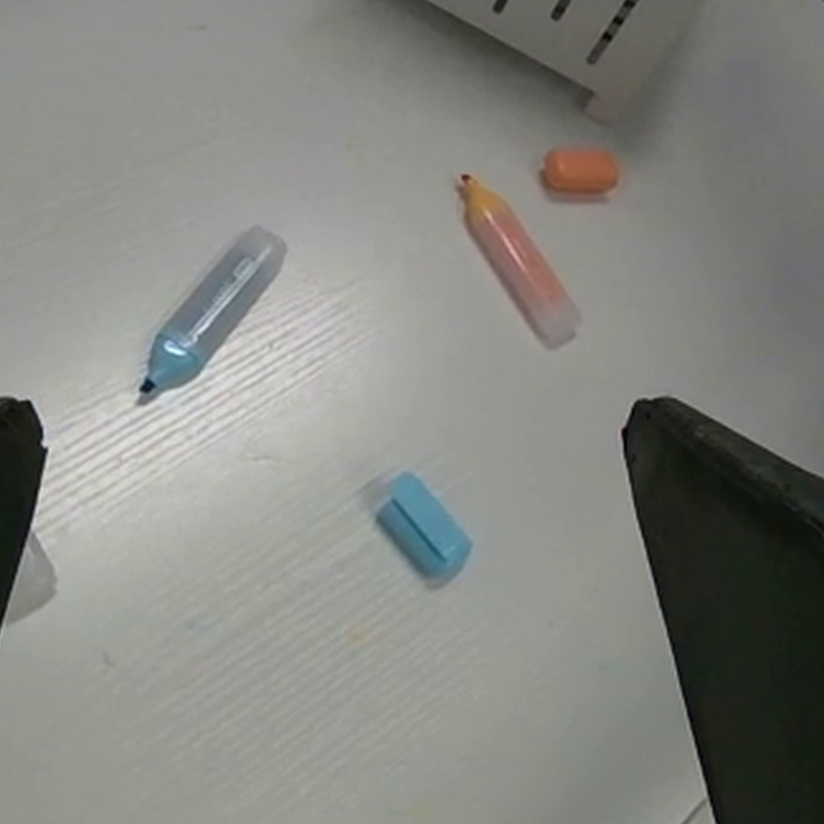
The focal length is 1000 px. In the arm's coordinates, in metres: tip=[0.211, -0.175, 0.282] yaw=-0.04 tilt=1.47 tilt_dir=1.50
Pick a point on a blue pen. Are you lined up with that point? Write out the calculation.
Blue pen: pixel (216, 302)
Going straight down, the gripper lands at: (161, 730)
Gap right in the picture ≈ 0.004 m
Gap up in the picture ≈ 0.180 m
Picture right, in the arm's axes = (cos(yaw), sin(yaw)) = (cos(-0.04), sin(-0.04)) = (0.999, -0.040)
Picture up, in the arm's axes = (-sin(yaw), cos(yaw)) = (0.040, 0.999)
Move = gap right · picture right + gap up · picture up = 0.004 · (0.999, -0.040) + 0.180 · (0.040, 0.999) = (0.011, 0.180) m
Goal = tip + move = (0.211, -0.175) + (0.011, 0.180) = (0.222, 0.005) m
Length of the move = √(0.011² + 0.180²) = 0.180 m
Lined up (within 0.02 m)? 0.180 ≥ 0.02, so no
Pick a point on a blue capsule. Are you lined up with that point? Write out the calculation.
Blue capsule: pixel (424, 523)
Going straight down, the gripper lands at: (161, 730)
Gap right in the picture ≈ 0.101 m
Gap up in the picture ≈ 0.085 m
Picture right, in the arm's axes = (cos(yaw), sin(yaw)) = (cos(-0.04), sin(-0.04)) = (0.999, -0.040)
Picture up, in the arm's axes = (-sin(yaw), cos(yaw)) = (0.040, 0.999)
Move = gap right · picture right + gap up · picture up = 0.101 · (0.999, -0.040) + 0.085 · (0.040, 0.999) = (0.104, 0.081) m
Goal = tip + move = (0.211, -0.175) + (0.104, 0.081) = (0.315, -0.094) m
Length of the move = √(0.104² + 0.081²) = 0.132 m
Lined up (within 0.02 m)? 0.132 ≥ 0.02, so no
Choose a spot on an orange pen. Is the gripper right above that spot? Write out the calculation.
Orange pen: pixel (518, 257)
Going straight down, the gripper lands at: (161, 730)
Gap right in the picture ≈ 0.155 m
Gap up in the picture ≈ 0.233 m
Picture right, in the arm's axes = (cos(yaw), sin(yaw)) = (cos(-0.04), sin(-0.04)) = (0.999, -0.040)
Picture up, in the arm's axes = (-sin(yaw), cos(yaw)) = (0.040, 0.999)
Move = gap right · picture right + gap up · picture up = 0.155 · (0.999, -0.040) + 0.233 · (0.040, 0.999) = (0.164, 0.227) m
Goal = tip + move = (0.211, -0.175) + (0.164, 0.227) = (0.375, 0.052) m
Length of the move = √(0.164² + 0.227²) = 0.280 m
Lined up (within 0.02 m)? 0.280 ≥ 0.02, so no
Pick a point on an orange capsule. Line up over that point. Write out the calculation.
Orange capsule: pixel (579, 171)
Going straight down, the gripper lands at: (161, 730)
Gap right in the picture ≈ 0.194 m
Gap up in the picture ≈ 0.295 m
Picture right, in the arm's axes = (cos(yaw), sin(yaw)) = (cos(-0.04), sin(-0.04)) = (0.999, -0.040)
Picture up, in the arm's axes = (-sin(yaw), cos(yaw)) = (0.040, 0.999)
Move = gap right · picture right + gap up · picture up = 0.194 · (0.999, -0.040) + 0.295 · (0.040, 0.999) = (0.206, 0.287) m
Goal = tip + move = (0.211, -0.175) + (0.206, 0.287) = (0.417, 0.112) m
Length of the move = √(0.206² + 0.287²) = 0.353 m
Lined up before moving (within 0.02 m)? 0.353 ≥ 0.02, so no
